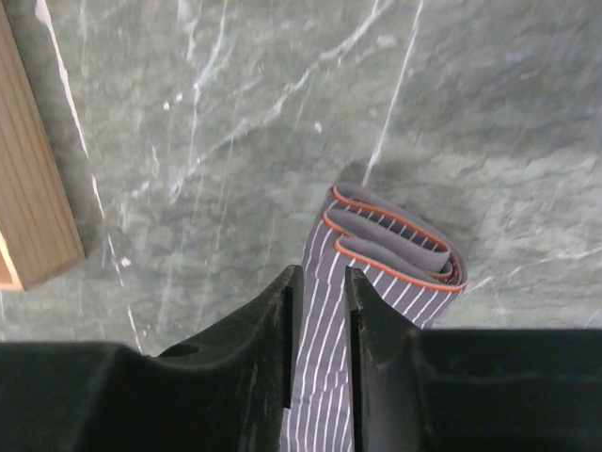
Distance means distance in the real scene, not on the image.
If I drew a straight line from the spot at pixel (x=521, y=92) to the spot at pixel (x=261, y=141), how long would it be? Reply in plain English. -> It comes to 13.6 centimeters.
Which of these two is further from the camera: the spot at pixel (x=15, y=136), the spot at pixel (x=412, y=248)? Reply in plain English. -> The more distant is the spot at pixel (x=15, y=136).
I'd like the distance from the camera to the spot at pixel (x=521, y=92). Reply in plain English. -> Maybe 17.7 centimeters.
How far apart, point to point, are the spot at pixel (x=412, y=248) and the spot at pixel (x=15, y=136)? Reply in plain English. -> Best guess: 24.9 centimeters.
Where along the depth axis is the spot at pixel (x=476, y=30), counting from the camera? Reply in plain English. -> The depth is 17.5 centimeters.
